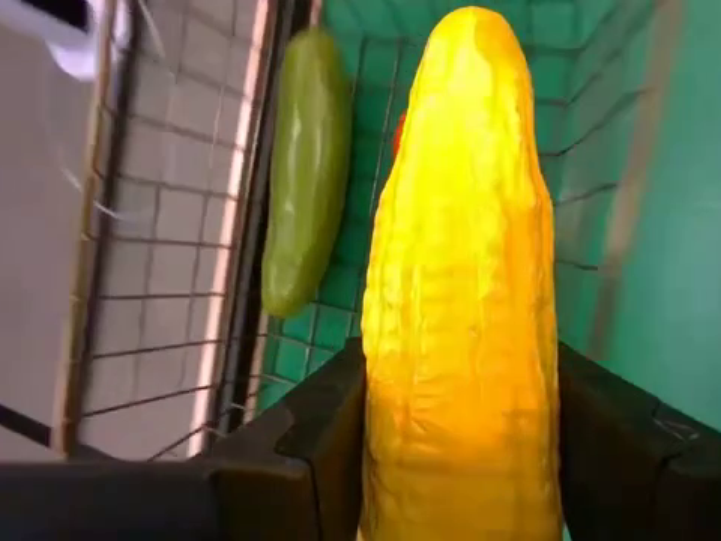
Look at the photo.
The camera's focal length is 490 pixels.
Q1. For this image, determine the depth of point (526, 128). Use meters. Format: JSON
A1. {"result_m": 0.088}

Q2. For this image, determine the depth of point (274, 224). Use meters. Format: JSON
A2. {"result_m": 0.279}

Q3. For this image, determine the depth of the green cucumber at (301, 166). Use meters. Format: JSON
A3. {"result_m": 0.268}

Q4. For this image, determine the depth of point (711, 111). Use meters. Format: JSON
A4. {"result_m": 0.223}

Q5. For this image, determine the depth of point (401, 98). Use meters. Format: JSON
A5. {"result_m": 0.285}

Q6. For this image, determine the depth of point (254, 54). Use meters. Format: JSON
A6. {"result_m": 0.316}

